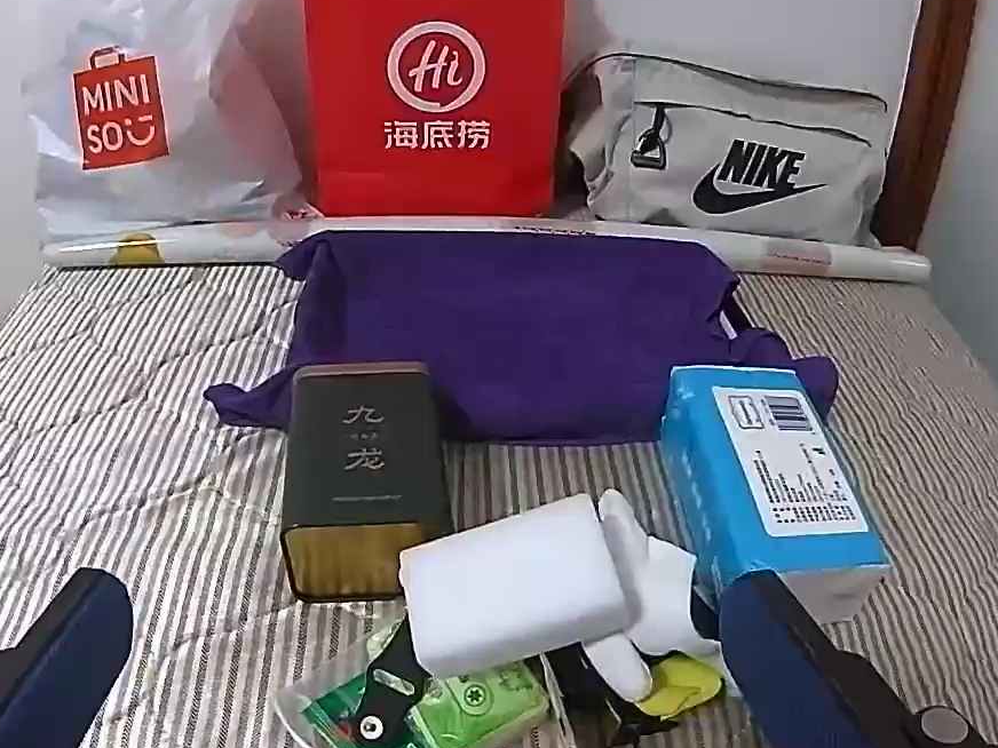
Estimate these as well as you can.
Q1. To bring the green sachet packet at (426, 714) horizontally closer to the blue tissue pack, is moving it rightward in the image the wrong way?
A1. No

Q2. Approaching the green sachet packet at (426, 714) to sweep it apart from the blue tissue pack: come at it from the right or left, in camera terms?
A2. Right

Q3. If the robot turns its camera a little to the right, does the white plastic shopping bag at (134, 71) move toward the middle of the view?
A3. No

